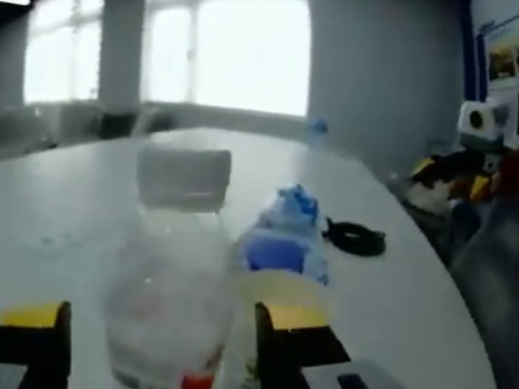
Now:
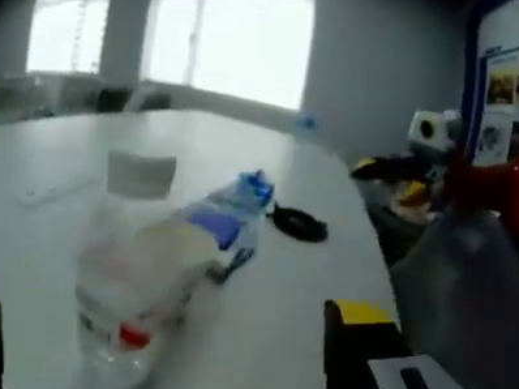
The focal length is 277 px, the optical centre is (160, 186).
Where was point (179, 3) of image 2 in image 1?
[172, 20]
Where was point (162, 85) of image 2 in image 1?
[164, 105]
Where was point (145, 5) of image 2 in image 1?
[138, 26]
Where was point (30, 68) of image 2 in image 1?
[28, 99]
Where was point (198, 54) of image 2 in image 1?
[198, 70]
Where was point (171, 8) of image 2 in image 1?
[165, 26]
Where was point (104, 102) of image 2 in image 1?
[107, 128]
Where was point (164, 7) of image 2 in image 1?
[158, 25]
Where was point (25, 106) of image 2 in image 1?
[26, 138]
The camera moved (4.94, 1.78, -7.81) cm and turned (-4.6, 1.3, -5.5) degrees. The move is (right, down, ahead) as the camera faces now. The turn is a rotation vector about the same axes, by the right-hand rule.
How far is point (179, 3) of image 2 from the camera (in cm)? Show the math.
Match in image 1: (172, 20)
Lens distortion: too large to triangulate
Estimated depth ≈ 245.7 cm
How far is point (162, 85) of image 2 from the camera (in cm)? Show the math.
Match in image 1: (164, 105)
Lens distortion: small
Without the rotation = (164, 105) rotated by (4.6, -1.3, 5.5) degrees = (167, 81)
Parallax in x = 167 - 162 = 5 px, too small to triangulate
Estimated depth ≈ 281.9 cm
